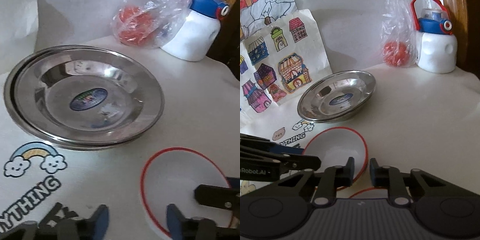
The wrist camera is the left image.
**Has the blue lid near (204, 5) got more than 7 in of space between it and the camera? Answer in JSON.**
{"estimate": true}

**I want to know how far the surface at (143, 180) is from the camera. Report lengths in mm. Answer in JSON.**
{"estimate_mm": 159}

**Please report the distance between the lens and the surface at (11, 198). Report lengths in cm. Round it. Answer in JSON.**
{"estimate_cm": 15}

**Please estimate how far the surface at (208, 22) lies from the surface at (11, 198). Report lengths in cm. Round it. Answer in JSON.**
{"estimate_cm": 37}

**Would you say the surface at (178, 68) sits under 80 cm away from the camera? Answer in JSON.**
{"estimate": true}

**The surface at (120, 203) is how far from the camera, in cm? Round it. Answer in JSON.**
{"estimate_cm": 18}

